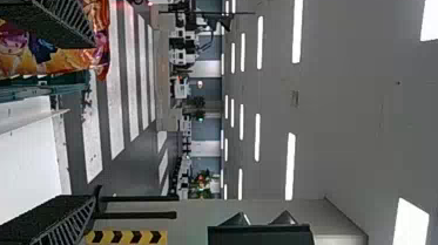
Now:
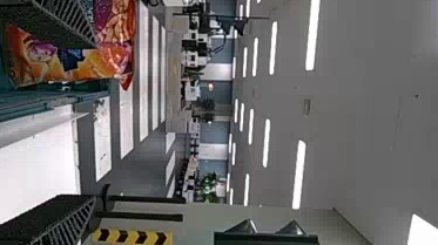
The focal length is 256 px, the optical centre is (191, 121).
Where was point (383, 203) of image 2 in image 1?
[371, 189]
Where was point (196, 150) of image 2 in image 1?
[189, 148]
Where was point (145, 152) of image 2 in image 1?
[136, 152]
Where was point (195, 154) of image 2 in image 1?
[188, 151]
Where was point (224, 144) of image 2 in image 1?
[216, 141]
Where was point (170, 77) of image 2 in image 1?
[159, 76]
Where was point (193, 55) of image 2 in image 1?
[180, 53]
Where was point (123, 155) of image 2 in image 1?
[114, 155]
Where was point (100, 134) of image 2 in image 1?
[89, 135]
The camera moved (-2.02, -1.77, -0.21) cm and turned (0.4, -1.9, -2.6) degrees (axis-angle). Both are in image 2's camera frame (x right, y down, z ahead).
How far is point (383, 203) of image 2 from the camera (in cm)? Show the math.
Match in image 1: (371, 189)
Lens distortion: small
With the camera's turn undone = (371, 189) rotated by (-0.4, 1.9, 2.6) degrees = (381, 201)
Disparity in x = 381 - 383 = -2 px, too small to triangulate
Depth ≈ 229.3 cm
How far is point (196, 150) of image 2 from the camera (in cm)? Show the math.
Match in image 1: (189, 148)
Lens distortion: small
With the camera's turn undone = (189, 148) rotated by (-0.4, 1.9, 2.6) degrees = (196, 150)
Disparity in x = 196 - 196 = 0 px, too small to triangulate
Depth ≈ 1319.1 cm
